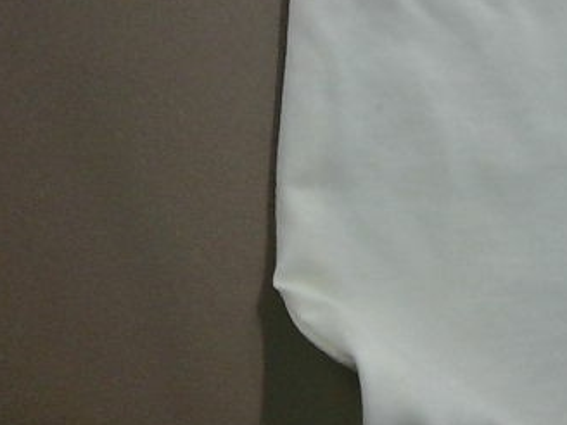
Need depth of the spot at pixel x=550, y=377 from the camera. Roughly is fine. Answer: The spot at pixel x=550, y=377 sits about 7 in away.
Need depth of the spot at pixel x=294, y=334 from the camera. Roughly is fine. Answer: The spot at pixel x=294, y=334 sits about 7 in away.
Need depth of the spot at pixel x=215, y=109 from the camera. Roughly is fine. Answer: The spot at pixel x=215, y=109 sits about 7 in away.
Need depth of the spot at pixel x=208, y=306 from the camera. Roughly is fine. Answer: The spot at pixel x=208, y=306 sits about 7 in away.
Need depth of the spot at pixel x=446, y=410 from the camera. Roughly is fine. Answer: The spot at pixel x=446, y=410 sits about 7 in away.
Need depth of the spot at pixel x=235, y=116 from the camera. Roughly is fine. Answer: The spot at pixel x=235, y=116 sits about 7 in away.
